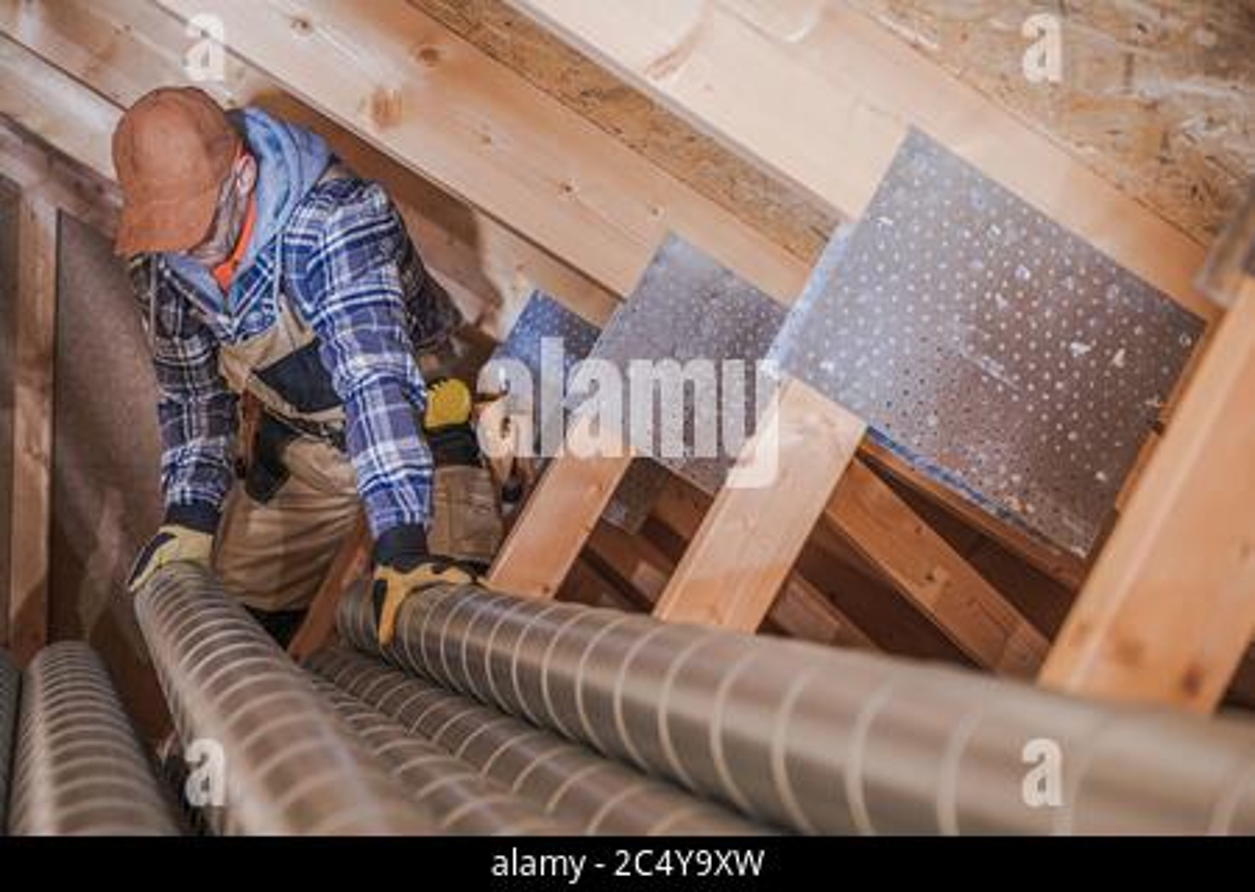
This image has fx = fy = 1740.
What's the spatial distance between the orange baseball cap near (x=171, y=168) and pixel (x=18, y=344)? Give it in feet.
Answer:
5 ft
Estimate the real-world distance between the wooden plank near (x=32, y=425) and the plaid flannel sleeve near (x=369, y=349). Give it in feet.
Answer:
5 ft
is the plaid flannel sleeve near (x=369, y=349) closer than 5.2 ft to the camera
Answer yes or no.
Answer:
no
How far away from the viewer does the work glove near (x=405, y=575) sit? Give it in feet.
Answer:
8 ft
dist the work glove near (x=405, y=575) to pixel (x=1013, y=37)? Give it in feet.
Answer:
4 ft
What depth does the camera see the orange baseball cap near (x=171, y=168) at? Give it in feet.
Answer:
8 ft
